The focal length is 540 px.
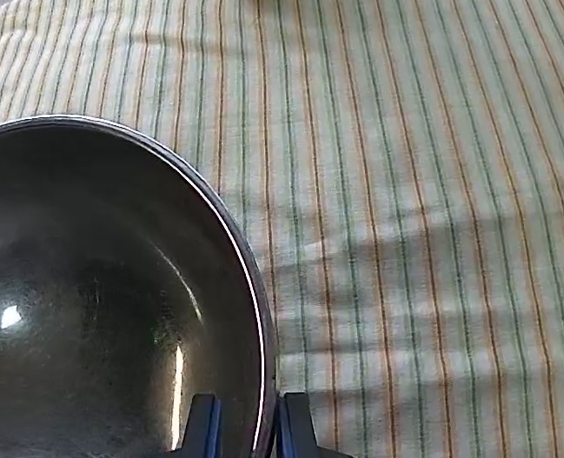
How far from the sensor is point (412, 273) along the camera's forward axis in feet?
0.605

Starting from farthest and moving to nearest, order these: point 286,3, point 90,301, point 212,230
point 286,3 → point 90,301 → point 212,230

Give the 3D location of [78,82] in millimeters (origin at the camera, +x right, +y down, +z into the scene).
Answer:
(-99, -74, 245)

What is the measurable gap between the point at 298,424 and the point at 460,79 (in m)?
0.169

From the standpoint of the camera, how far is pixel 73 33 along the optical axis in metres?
0.266

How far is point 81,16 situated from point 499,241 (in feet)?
0.802

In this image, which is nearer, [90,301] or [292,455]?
[292,455]

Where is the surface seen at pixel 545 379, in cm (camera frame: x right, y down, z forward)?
(9.1, 4.9, 16.2)

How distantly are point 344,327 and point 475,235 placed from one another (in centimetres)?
5.9

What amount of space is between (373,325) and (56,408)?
0.107 meters

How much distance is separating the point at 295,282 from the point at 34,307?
8.9cm

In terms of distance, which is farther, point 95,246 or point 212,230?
point 95,246

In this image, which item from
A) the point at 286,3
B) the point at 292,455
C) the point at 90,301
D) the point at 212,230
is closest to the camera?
the point at 292,455

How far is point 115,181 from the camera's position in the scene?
15.0 cm

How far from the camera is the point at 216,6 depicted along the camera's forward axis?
25.1cm

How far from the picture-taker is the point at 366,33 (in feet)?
0.760

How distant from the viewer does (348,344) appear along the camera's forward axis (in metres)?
0.177

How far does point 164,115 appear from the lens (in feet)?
0.742

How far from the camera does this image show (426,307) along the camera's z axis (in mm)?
179

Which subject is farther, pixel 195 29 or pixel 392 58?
pixel 195 29

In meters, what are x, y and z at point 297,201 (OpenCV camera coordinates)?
(0.006, -0.010, 0.200)

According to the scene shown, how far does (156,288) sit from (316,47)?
5.39 inches

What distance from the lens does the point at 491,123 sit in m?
0.204
